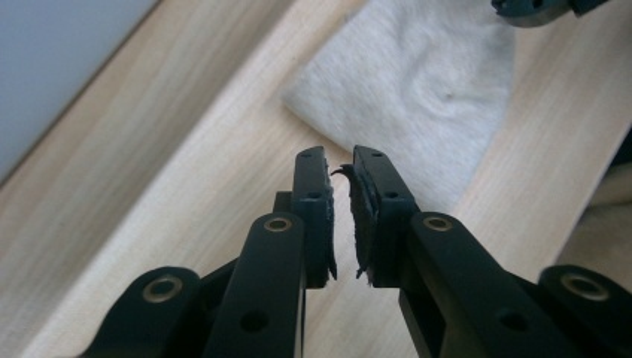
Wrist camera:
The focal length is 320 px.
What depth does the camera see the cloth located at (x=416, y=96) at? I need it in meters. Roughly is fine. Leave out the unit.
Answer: 0.13
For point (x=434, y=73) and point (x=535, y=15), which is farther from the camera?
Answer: point (x=434, y=73)
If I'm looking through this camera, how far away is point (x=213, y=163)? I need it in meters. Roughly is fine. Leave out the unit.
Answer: 0.14
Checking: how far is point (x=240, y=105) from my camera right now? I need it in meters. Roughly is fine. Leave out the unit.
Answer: 0.14
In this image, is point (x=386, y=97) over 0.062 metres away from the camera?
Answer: yes
